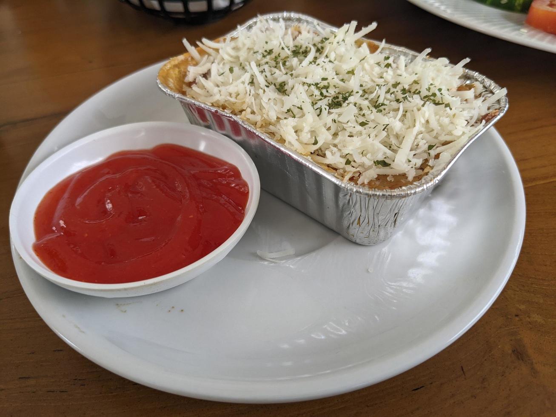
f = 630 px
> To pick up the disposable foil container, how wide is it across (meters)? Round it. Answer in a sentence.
The real-world width of the disposable foil container is close to 0.07 m.
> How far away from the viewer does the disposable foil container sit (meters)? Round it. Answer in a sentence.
The disposable foil container appears at a camera distance of 0.25 m.
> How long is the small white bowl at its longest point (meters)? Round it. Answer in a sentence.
The length of the small white bowl is about 0.10 m.
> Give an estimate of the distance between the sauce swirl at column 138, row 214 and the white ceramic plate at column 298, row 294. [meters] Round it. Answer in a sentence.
A string stretched from the sauce swirl at column 138, row 214 to the white ceramic plate at column 298, row 294 would measure 0.07 m.
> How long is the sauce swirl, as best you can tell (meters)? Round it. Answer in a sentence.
The maximum extent of the sauce swirl is roughly 0.08 m.
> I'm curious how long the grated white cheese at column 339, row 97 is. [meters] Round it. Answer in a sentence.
A ruler laid along the grated white cheese at column 339, row 97 would read about 0.12 m.
